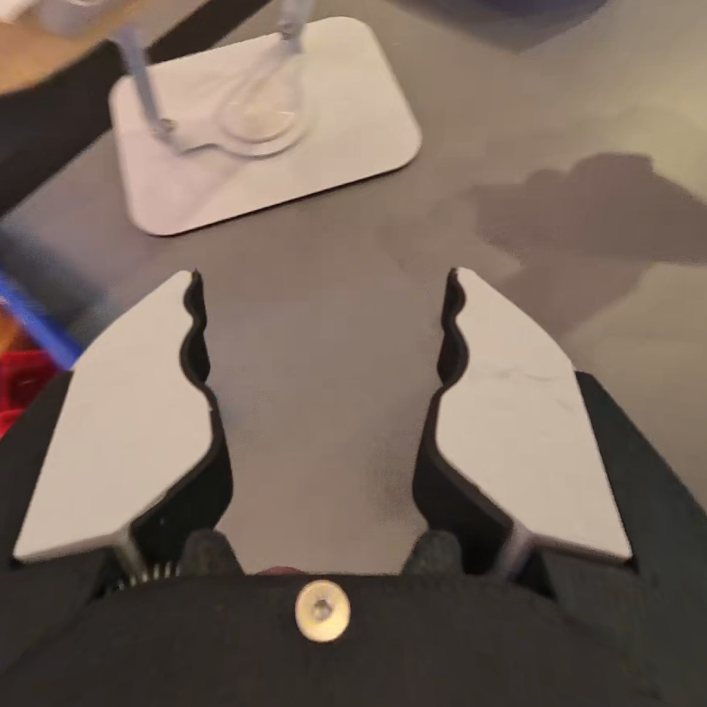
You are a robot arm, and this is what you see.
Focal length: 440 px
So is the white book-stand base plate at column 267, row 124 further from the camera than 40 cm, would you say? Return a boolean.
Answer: False
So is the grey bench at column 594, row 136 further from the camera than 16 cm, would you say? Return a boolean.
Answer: True
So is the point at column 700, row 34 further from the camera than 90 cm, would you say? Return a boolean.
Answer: False
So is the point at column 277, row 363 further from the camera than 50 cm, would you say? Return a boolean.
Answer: False
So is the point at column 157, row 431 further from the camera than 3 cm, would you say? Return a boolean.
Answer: True
